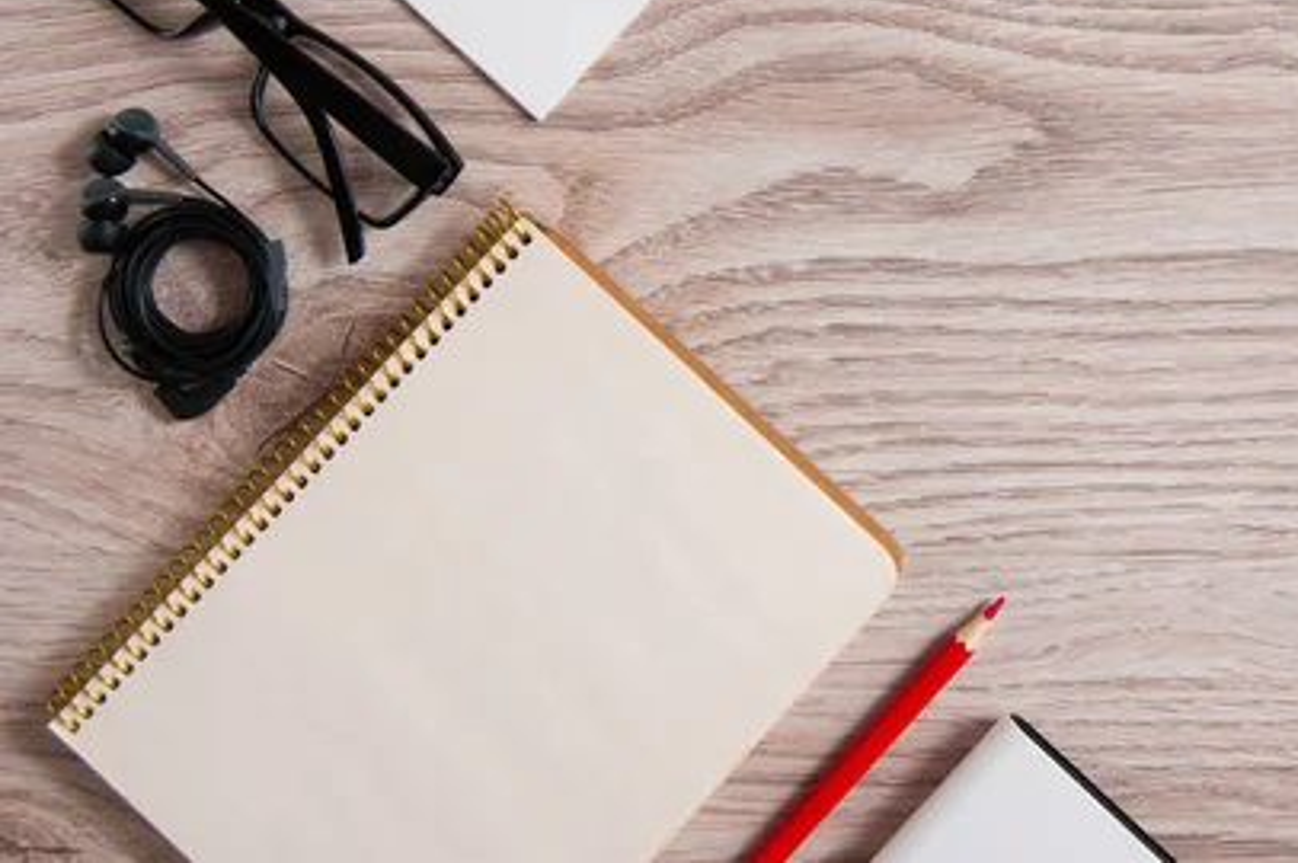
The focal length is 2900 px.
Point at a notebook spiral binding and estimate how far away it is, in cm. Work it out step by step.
Position in the image: (286, 471)
Endpoints: (55, 720), (522, 222)
Apparent size = √((522 - 55)² + (720 - 222)²) = 683 px
Actual size ≈ 18.4 cm
Depth = focal length × actual size / apparent size = 2900 × 18.4 / 683 = 78.1 cm
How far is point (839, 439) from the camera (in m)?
0.80
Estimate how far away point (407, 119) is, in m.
0.80
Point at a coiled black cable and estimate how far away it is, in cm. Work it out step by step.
Position in the image: (174, 343)
Endpoints: (167, 410), (212, 202)
Apparent size = √((212 - 167)² + (410 - 202)²) = 213 px
Actual size ≈ 5.7 cm
Depth = focal length × actual size / apparent size = 2900 × 5.7 / 213 = 77.6 cm
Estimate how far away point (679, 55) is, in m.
0.80
